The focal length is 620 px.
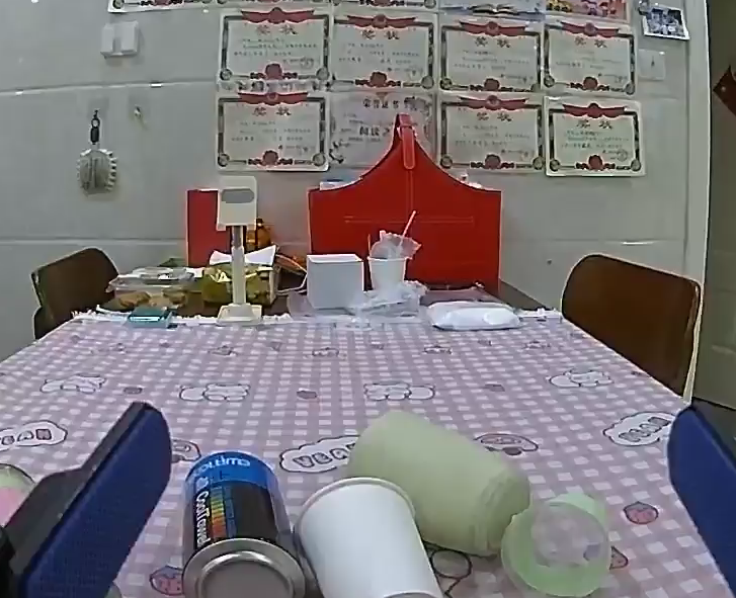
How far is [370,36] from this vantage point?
4.703ft

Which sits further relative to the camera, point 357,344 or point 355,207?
point 355,207

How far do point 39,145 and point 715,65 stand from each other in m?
2.471

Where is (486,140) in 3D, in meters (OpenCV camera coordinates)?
(0.292, -0.392, 1.498)

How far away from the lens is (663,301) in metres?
0.952

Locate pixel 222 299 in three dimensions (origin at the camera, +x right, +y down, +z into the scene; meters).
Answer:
(-0.264, 0.003, 1.118)

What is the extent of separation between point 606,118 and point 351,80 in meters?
0.671

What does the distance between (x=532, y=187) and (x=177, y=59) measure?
0.949 m

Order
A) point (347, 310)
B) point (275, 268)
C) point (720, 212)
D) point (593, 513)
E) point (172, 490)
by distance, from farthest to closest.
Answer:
point (720, 212) → point (275, 268) → point (347, 310) → point (172, 490) → point (593, 513)

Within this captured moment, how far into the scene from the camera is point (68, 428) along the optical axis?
22.14 inches

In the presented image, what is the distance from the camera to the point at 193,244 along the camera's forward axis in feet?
4.454

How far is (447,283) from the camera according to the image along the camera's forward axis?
52.42 inches

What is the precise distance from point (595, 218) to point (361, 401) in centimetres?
111.2

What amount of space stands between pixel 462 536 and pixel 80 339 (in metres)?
0.694

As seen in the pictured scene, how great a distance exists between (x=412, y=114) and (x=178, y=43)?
2.015 ft

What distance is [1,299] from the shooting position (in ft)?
4.962

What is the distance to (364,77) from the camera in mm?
1453

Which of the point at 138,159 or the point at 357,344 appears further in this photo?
the point at 138,159

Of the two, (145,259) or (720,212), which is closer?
(145,259)

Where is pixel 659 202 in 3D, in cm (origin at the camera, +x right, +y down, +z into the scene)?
(79.0, -25.0, 155.7)

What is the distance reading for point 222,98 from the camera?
1.444 metres

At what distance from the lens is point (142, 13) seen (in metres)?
1.387

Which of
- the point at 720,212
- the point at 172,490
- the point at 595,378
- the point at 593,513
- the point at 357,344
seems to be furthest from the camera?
the point at 720,212
